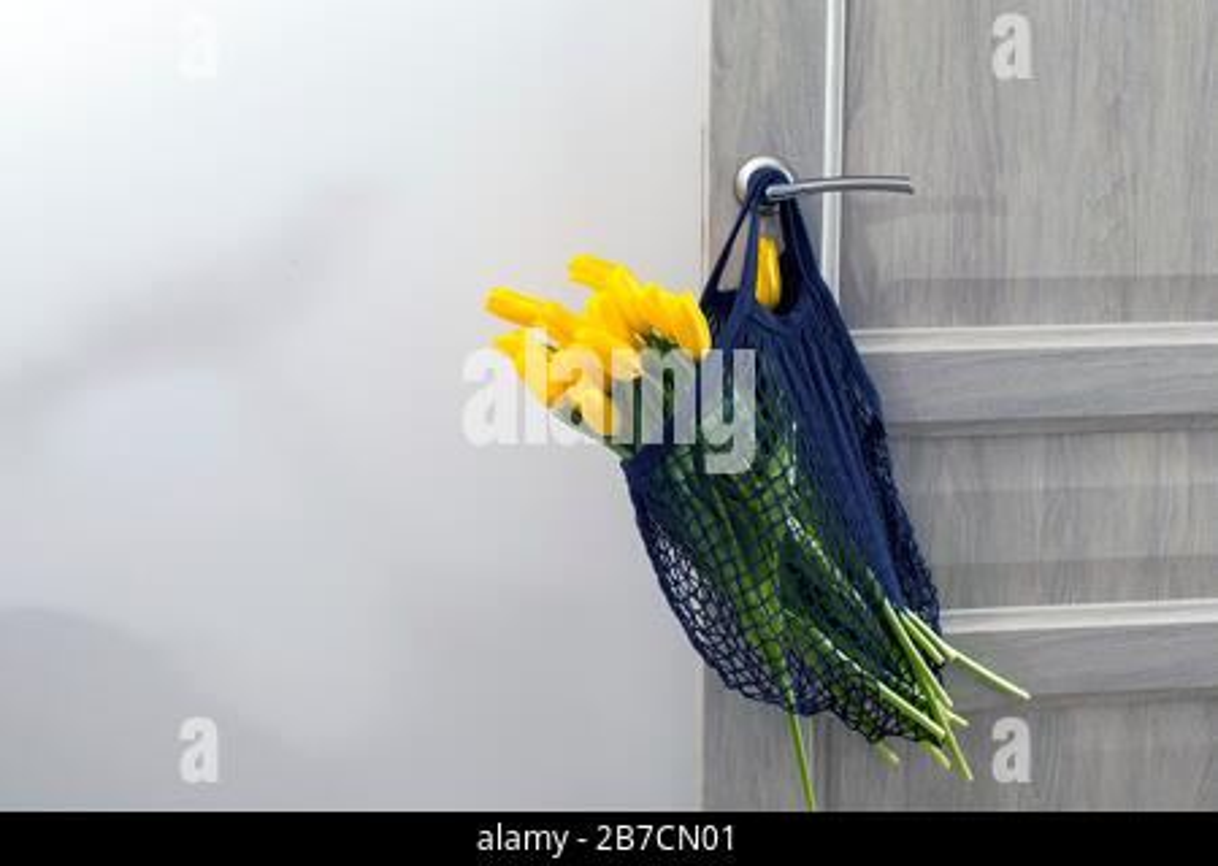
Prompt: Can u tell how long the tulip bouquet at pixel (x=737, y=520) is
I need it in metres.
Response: 0.49

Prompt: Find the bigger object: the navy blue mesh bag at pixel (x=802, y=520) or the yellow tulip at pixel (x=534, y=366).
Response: navy blue mesh bag

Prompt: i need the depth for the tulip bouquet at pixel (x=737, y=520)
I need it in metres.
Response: 1.76

